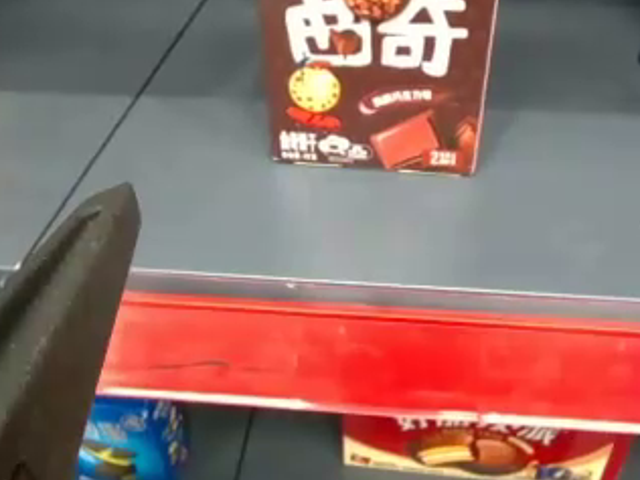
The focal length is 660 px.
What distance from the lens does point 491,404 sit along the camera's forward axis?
0.241 m

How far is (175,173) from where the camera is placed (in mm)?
306

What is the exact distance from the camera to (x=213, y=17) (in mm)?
445

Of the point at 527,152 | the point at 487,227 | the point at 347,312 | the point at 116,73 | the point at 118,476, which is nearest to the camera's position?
the point at 347,312

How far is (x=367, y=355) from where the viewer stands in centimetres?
24.1

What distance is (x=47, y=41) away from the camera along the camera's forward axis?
0.422 m

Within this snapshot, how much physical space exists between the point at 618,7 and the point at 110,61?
0.343 metres

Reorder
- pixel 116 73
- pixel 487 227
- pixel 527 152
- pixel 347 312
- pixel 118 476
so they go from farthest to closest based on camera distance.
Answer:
pixel 118 476
pixel 116 73
pixel 527 152
pixel 487 227
pixel 347 312

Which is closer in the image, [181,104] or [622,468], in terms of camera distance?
[181,104]

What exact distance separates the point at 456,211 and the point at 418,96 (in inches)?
2.02

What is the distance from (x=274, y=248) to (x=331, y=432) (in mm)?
472

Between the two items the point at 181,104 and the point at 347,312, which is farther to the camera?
the point at 181,104

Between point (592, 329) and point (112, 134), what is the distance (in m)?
0.240

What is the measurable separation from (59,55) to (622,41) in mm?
349

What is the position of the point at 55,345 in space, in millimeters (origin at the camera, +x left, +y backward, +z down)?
(35, -90, 14)

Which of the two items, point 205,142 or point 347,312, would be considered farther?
point 205,142

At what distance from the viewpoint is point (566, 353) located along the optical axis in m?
0.231

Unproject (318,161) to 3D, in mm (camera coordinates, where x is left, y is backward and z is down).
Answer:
(0, -306, -36)

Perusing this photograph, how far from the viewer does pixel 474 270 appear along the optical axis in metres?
0.252

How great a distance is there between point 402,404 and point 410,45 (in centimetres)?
13.9

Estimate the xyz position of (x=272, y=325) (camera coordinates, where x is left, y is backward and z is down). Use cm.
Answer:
(1.7, -24.3, 3.1)

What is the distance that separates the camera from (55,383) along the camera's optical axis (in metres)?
0.090

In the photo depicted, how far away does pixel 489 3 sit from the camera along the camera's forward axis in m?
0.249
